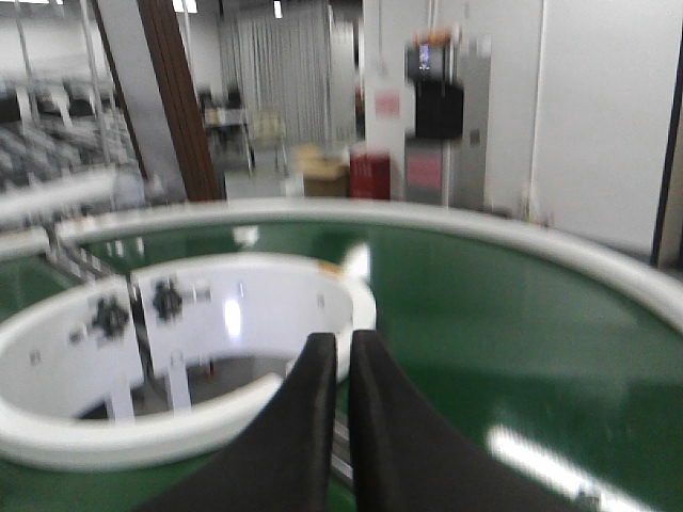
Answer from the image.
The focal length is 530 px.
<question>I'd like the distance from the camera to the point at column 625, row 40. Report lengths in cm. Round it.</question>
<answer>298</answer>
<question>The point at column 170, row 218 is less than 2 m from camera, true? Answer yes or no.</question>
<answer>yes</answer>
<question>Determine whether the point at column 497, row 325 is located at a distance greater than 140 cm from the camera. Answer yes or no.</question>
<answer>no</answer>
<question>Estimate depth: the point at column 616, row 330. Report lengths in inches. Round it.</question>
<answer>35</answer>
